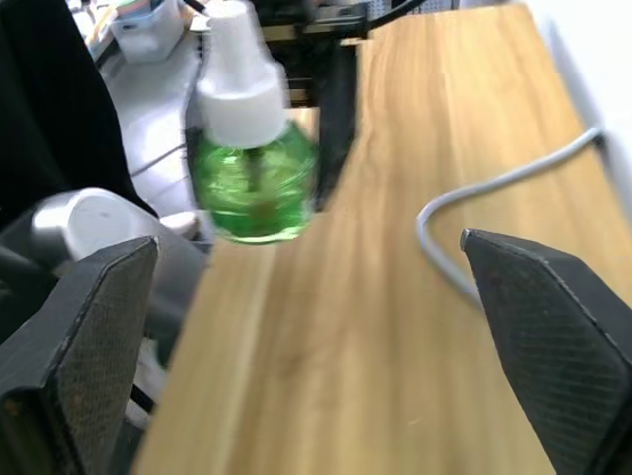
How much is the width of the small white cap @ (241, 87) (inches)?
1.0 inches

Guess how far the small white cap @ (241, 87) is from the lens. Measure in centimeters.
12.9 centimeters

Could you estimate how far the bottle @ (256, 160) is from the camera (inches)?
5.9 inches

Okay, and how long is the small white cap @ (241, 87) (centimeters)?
4.4 centimeters

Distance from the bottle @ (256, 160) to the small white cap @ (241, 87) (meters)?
0.028 meters

